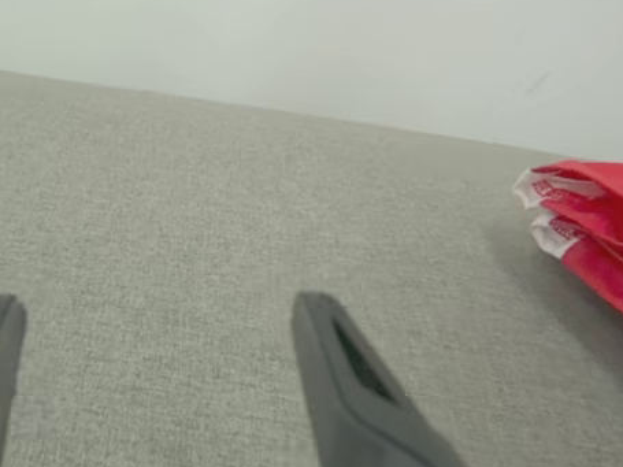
Is point (289, 228) or is point (99, 319) the farther one from the camera? Return JSON.

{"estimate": "point (289, 228)"}

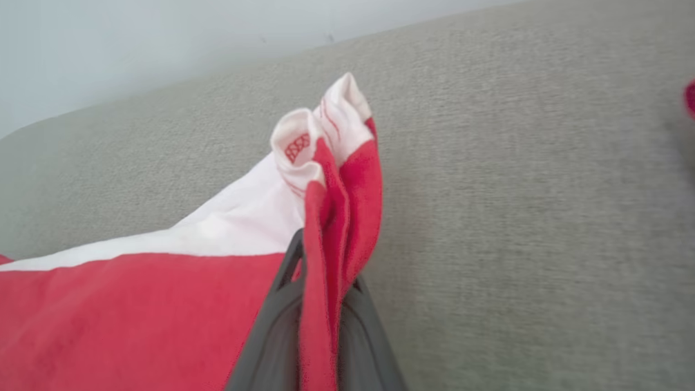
Is point (604, 359) or is point (534, 157) the farther one from the camera? Return JSON.

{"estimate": "point (534, 157)"}

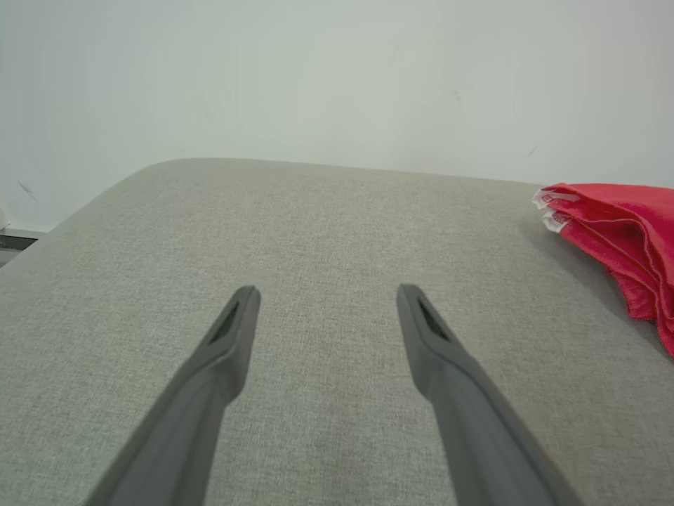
Is the garment located at (656, 247) or is point (333, 67) the farther one from the camera? Return JSON.

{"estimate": "point (333, 67)"}

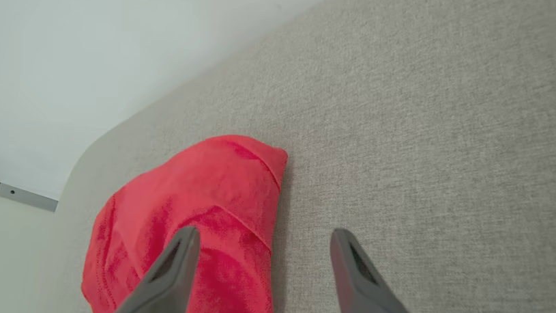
Is point (147, 147) or is the garment located at (217, 190) the farther one from the camera? Return JSON.

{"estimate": "point (147, 147)"}

